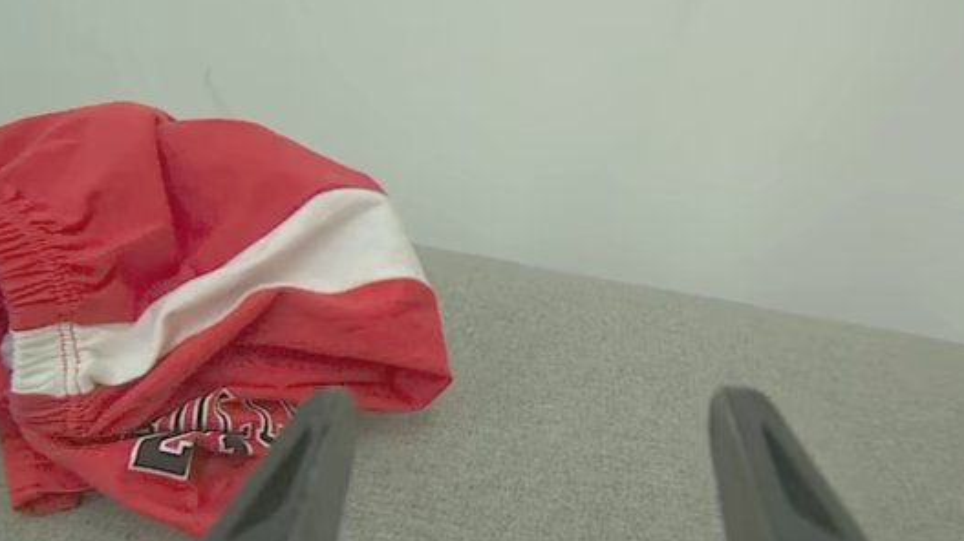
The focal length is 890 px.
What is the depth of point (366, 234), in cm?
28.8
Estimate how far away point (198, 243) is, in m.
0.270
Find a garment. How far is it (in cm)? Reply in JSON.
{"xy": [132, 269], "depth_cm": 25.6}
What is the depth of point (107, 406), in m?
0.250
